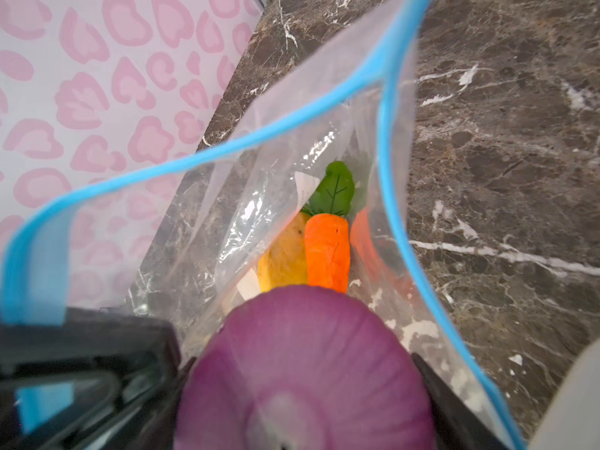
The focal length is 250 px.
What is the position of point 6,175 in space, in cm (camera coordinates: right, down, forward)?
(-45.9, -7.3, 39.2)

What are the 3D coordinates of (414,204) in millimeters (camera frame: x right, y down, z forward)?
(111, -18, 247)

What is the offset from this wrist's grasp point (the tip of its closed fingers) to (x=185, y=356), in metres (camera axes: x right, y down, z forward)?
(-0.155, 0.119, 0.251)

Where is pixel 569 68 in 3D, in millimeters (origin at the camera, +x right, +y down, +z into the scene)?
(221, -120, 209)

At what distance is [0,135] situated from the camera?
0.374 meters

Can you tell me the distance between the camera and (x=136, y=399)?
0.070 m

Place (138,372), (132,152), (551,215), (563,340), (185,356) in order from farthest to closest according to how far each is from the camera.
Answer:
(132,152) > (185,356) > (551,215) > (563,340) > (138,372)

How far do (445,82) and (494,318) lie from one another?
0.217 m

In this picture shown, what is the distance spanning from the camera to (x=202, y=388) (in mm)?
69

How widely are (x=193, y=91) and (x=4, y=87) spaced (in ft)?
0.908

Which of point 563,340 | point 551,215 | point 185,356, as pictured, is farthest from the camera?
point 185,356

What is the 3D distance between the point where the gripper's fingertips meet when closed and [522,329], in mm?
185

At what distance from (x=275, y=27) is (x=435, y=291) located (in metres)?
0.499

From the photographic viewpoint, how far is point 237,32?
0.553 metres

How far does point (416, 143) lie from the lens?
0.862 ft

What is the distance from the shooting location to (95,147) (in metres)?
0.454

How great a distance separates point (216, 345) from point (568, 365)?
0.744 feet

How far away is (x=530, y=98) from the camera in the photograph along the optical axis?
21.8 centimetres

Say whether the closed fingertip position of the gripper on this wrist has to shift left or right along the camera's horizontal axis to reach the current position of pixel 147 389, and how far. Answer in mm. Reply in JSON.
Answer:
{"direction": "left", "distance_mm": 41}

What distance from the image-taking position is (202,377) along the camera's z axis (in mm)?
70

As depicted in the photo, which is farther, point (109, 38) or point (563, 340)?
point (109, 38)

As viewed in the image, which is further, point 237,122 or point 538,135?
point 237,122

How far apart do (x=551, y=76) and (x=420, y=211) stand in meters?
0.146

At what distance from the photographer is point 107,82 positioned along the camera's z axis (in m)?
0.437

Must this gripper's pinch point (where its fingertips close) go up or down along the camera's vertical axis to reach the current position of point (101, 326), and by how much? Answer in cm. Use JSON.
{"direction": "up", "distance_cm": 2.5}

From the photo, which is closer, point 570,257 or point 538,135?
point 570,257

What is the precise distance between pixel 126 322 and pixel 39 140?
52.0 centimetres
